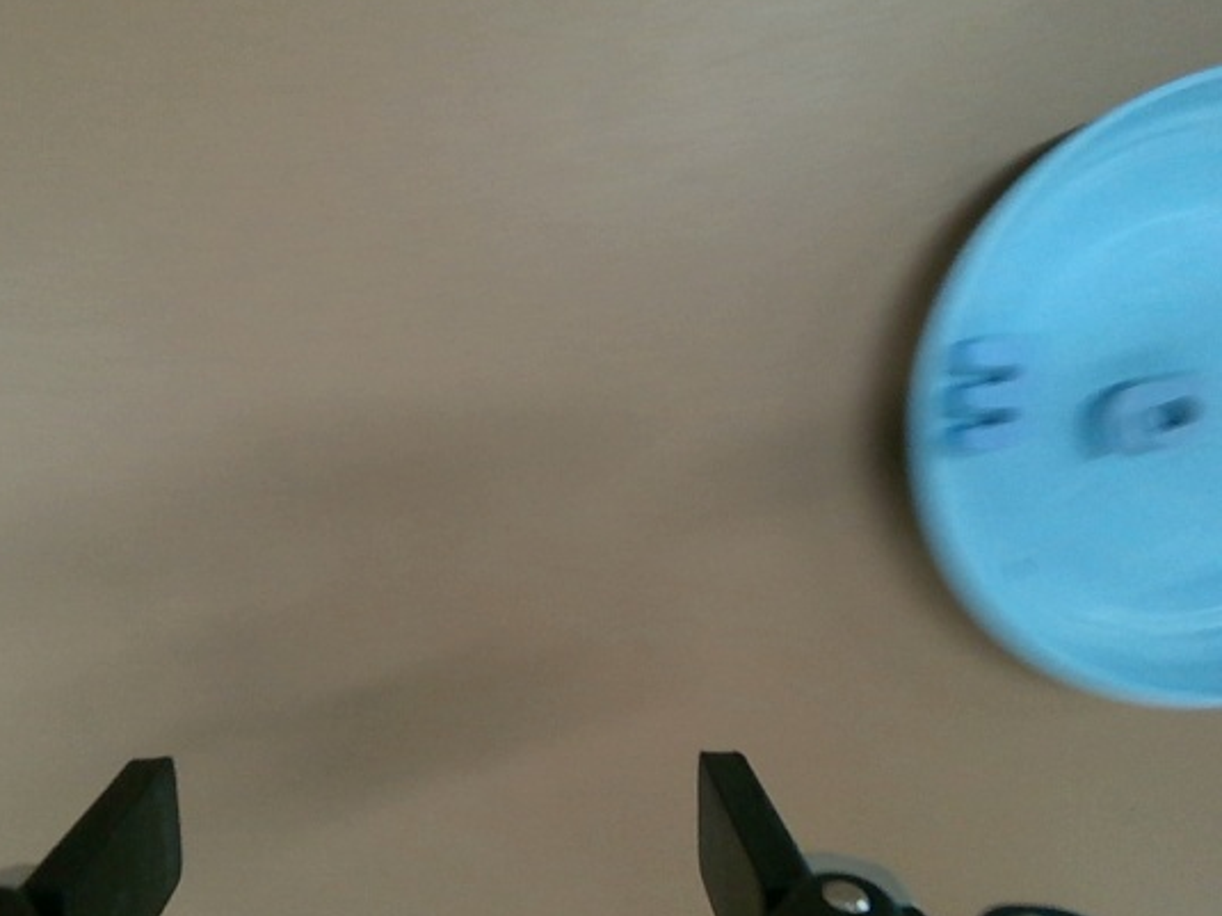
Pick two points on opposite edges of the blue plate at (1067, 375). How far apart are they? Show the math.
Real span ≈ 16.8 cm
Edges: (1065, 140), (1065, 679)
Span in pixels = 679 − 140 = 539 px
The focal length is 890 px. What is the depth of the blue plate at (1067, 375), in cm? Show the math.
Distance from the camera = focal length × real span / span in pixels = 890 × 16.8 / 539 = 27.7 cm
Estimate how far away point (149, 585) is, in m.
0.31
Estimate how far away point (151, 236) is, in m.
0.28
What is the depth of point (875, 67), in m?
0.27
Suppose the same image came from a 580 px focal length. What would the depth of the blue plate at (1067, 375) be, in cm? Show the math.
Distance from the camera = focal length × real span / span in pixels = 580 × 16.8 / 539 = 18.1 cm
